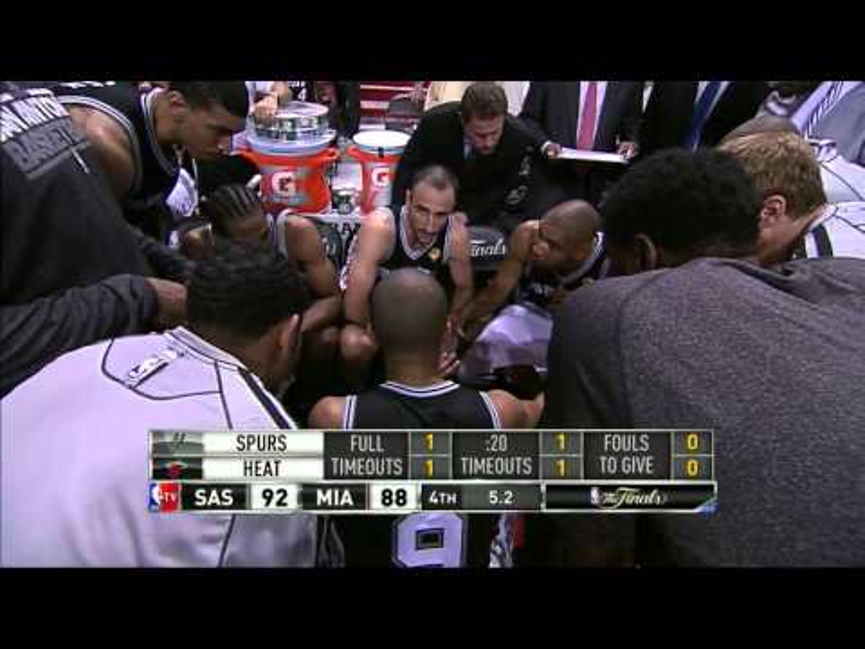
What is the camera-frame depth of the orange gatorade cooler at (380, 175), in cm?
135.2
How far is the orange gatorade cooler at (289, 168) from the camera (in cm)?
142.3
